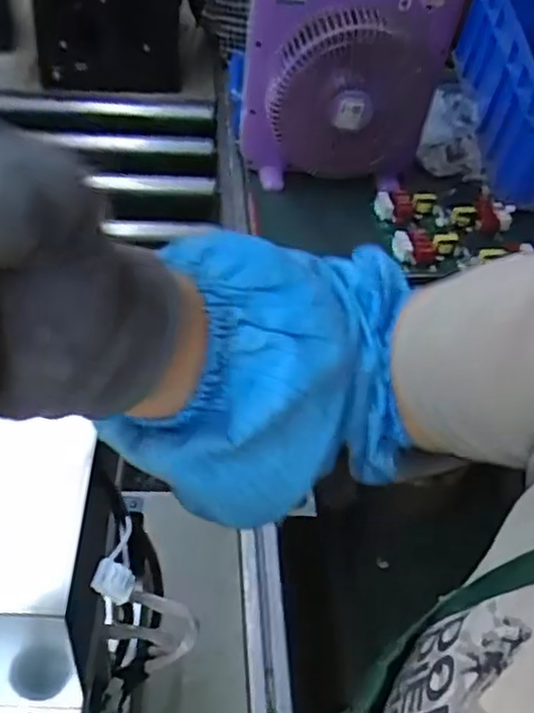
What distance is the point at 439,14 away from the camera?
104.4 cm

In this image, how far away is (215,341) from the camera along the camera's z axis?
25.9 centimetres

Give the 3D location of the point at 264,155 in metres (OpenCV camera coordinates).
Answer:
(-0.005, -0.325, 1.166)

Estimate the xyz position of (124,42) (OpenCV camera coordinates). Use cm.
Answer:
(-26.7, -57.8, 132.9)

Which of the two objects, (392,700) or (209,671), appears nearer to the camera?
(392,700)

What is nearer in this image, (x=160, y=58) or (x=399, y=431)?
(x=399, y=431)

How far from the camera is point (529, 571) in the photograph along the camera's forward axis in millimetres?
238

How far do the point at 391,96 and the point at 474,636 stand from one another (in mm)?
1009

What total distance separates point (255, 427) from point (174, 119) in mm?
1275

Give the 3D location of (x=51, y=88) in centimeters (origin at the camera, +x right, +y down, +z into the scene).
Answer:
(-41.2, -50.7, 134.8)

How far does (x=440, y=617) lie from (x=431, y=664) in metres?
0.02

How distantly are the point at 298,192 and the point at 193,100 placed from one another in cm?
38.1

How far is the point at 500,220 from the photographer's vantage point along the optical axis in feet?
3.87

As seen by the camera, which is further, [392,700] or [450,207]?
[450,207]

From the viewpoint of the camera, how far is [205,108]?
142.5 cm

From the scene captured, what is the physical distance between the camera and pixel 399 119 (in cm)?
116.9

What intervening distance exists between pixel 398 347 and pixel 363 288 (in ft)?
0.13

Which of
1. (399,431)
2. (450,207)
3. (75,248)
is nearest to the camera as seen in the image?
(75,248)

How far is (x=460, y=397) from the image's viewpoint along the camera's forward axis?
28.7 cm

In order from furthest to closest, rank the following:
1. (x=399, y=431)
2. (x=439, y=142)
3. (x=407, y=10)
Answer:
1. (x=439, y=142)
2. (x=407, y=10)
3. (x=399, y=431)

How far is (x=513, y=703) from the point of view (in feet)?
0.71

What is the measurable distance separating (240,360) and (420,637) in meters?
0.14

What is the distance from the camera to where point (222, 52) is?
58.22 inches
